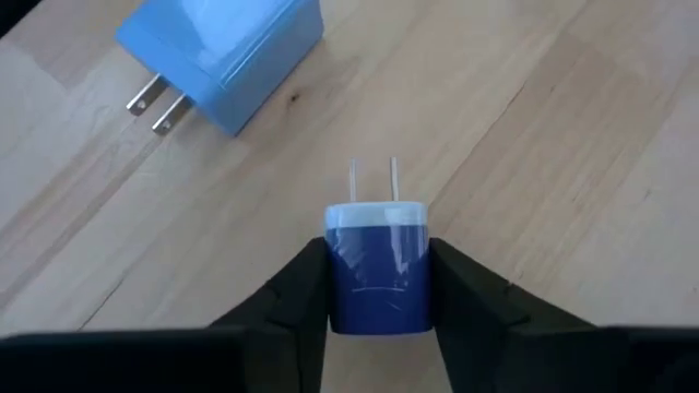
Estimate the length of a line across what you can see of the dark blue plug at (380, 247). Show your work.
True size ~ 2.6 cm
Edges: (330, 250), (427, 245)
Size in pixels = sqrt((427 - 330)**2 + (250 - 245)**2) = 97 px
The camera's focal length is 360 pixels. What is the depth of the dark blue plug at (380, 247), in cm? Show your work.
Distance = focal length * true size / size in pixels = 360 * 2.6 / 97 = 9.6 cm
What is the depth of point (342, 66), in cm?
13.6
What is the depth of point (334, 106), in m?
0.133
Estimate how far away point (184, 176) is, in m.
0.130
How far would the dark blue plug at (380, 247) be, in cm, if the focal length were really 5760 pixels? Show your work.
Distance = focal length * true size / size in pixels = 5760 * 2.6 / 97 = 154.4 cm
